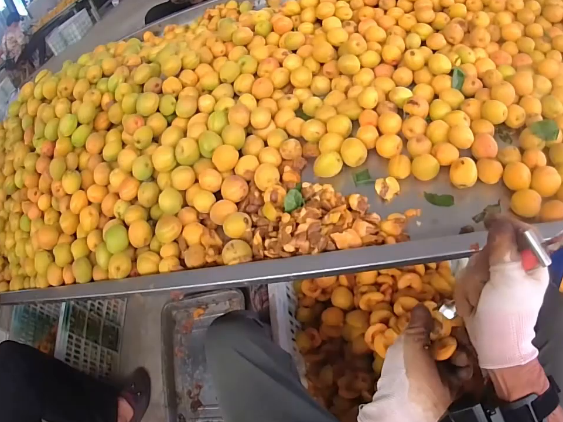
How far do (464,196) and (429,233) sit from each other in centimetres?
9.6

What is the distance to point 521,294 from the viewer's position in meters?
0.23

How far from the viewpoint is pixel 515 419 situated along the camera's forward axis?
217 millimetres

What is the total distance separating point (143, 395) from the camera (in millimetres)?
886

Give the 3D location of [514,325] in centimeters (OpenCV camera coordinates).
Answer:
(17.8, 9.1, 22.8)

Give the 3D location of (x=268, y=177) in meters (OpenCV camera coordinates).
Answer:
(-0.023, -0.054, 0.583)

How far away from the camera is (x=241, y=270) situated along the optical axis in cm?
46.8

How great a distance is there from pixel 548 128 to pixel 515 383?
446mm

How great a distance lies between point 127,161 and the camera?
616 millimetres

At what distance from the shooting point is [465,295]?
275mm

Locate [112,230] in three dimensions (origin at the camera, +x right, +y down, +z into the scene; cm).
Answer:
(-30.3, 2.7, 58.2)

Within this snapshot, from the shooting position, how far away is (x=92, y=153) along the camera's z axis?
0.67 meters

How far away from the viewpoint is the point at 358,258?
43.7cm

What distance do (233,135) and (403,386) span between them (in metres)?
0.49

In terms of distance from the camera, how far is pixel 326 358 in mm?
663
